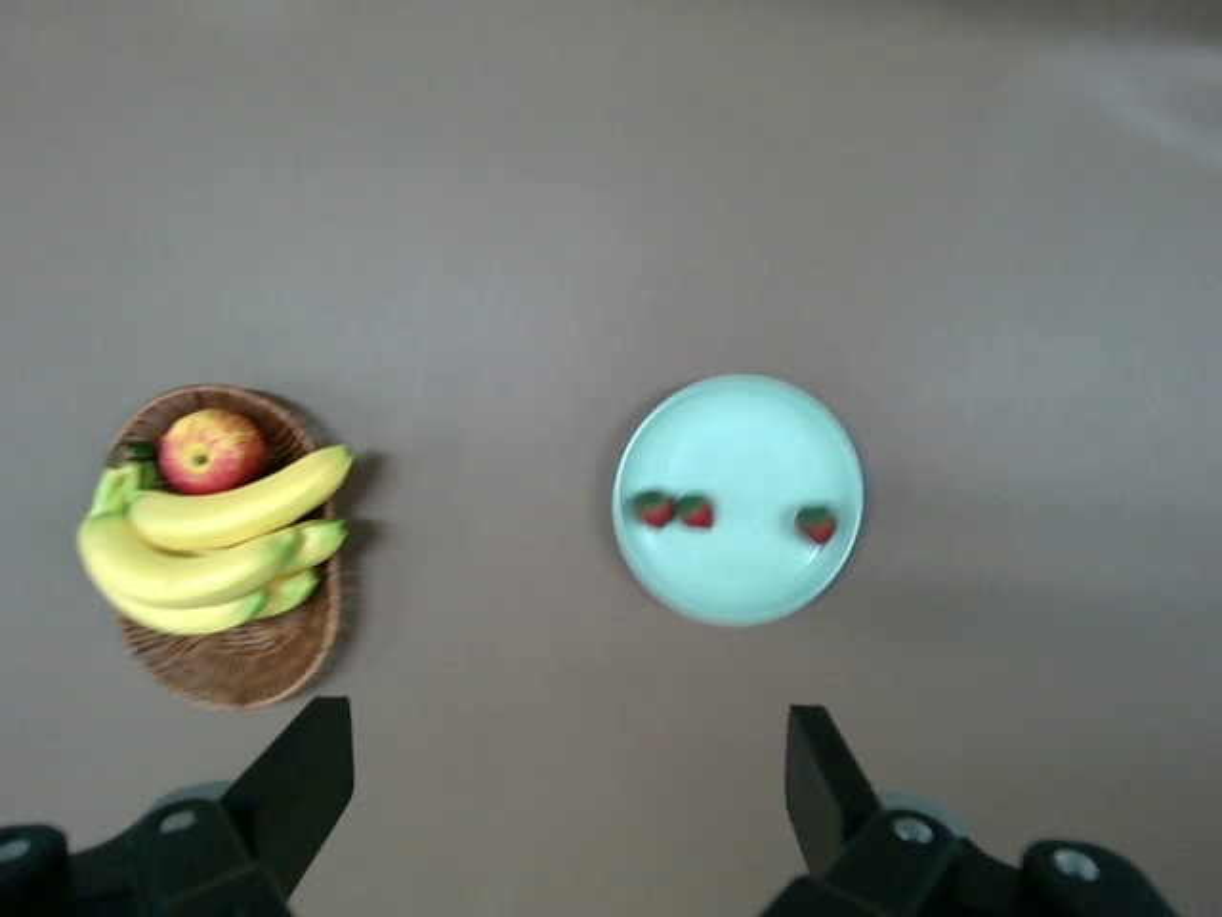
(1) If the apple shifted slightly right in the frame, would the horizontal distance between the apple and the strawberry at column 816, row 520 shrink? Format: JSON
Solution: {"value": "yes"}
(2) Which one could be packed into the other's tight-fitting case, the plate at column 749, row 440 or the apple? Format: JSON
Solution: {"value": "the apple"}
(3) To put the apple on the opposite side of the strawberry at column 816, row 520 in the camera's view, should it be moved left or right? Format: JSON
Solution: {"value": "right"}
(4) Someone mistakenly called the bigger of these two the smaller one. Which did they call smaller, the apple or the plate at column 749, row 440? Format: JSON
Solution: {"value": "the plate"}
